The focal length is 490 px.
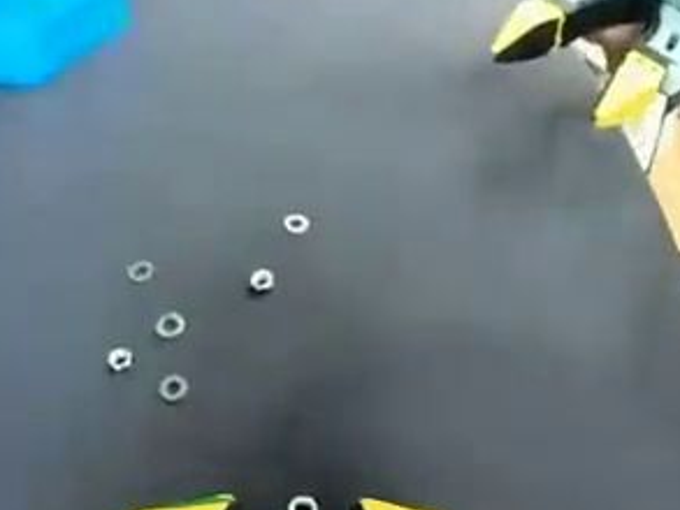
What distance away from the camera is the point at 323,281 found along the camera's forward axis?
0.183 metres

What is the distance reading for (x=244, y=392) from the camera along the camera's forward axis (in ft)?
0.481

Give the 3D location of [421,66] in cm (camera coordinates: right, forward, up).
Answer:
(6.0, 33.6, 13.7)

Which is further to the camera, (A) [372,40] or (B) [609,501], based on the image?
(A) [372,40]

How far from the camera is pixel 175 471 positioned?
4.93 inches

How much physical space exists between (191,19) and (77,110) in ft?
0.529

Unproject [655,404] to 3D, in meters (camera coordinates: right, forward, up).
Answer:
(0.129, 0.162, -0.057)

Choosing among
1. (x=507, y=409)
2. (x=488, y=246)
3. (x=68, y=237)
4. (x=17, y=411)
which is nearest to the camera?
(x=17, y=411)

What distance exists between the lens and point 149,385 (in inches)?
5.63

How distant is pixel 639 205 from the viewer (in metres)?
0.259

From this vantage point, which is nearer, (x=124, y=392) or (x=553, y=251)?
(x=124, y=392)

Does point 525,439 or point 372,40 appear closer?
point 525,439

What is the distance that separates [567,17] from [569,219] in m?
0.119

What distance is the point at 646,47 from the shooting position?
0.215 meters

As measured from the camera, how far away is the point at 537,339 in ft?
0.580

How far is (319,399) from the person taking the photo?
149 millimetres

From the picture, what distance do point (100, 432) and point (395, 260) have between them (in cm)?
12.6

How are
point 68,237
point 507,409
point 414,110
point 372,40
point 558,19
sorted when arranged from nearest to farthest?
1. point 507,409
2. point 68,237
3. point 558,19
4. point 414,110
5. point 372,40

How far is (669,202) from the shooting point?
1.673 meters

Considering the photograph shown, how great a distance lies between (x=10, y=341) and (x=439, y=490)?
0.153 meters

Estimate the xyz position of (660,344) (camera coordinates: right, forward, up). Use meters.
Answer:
(0.145, 0.185, -0.036)

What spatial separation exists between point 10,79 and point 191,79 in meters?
0.133

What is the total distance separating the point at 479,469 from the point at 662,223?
0.682 ft
